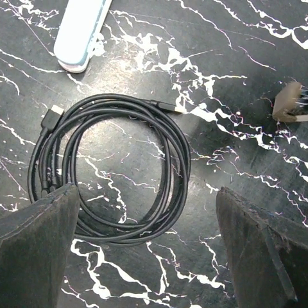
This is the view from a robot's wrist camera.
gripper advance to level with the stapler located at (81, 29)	16.7 cm
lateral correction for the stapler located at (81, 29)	left
